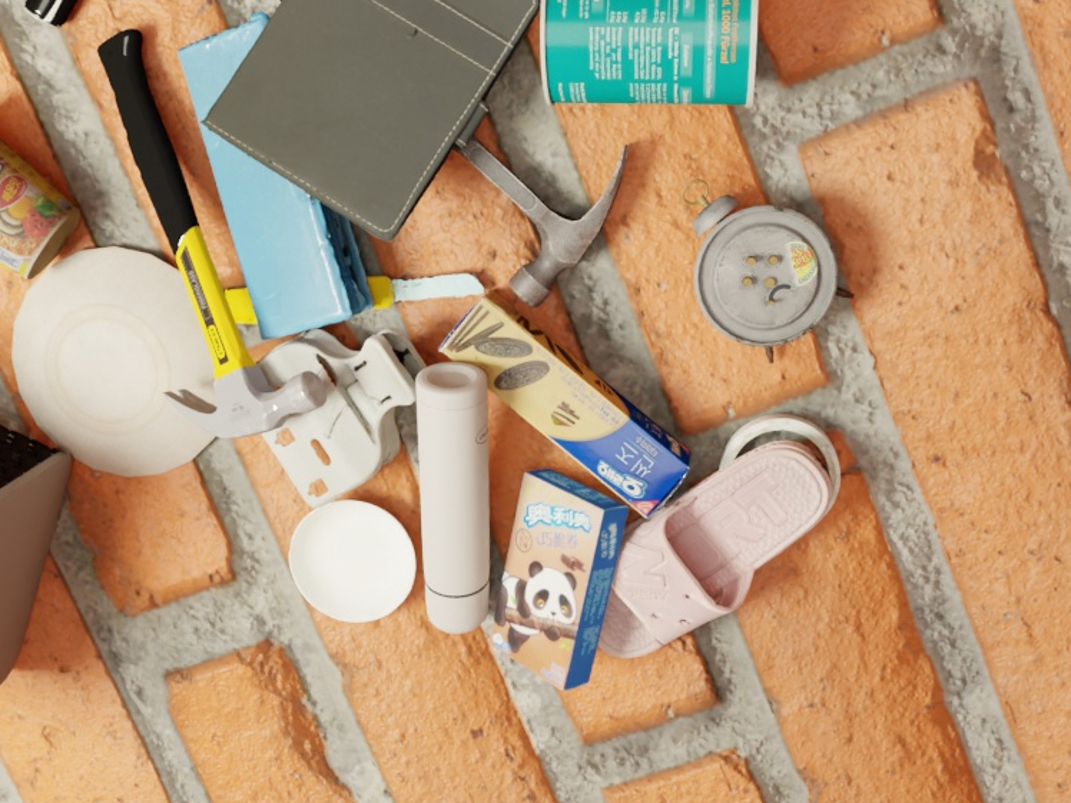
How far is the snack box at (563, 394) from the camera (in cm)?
100.6
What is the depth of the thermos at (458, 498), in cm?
100.9
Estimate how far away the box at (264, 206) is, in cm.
99.9
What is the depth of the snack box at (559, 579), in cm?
102.7
